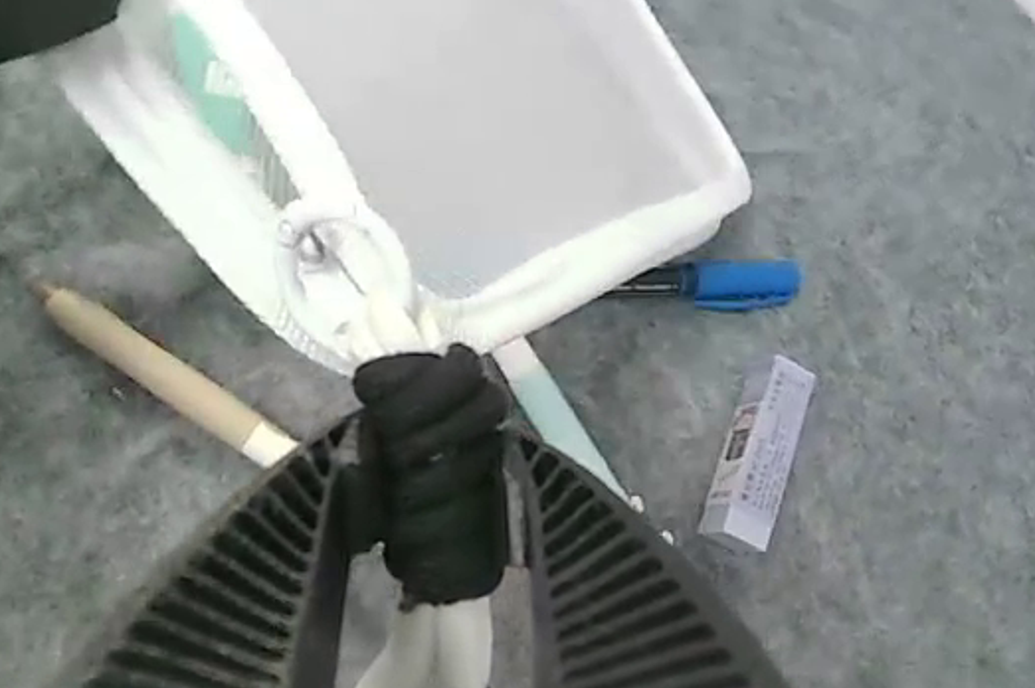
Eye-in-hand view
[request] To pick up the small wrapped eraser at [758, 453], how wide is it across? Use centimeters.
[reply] About 2.3 cm
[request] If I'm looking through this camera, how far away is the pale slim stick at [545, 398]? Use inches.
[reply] About 10.6 in
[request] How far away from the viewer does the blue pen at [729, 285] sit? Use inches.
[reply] About 11.7 in
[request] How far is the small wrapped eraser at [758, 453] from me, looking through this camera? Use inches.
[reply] About 11.1 in
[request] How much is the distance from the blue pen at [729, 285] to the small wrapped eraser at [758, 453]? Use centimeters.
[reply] About 5.5 cm
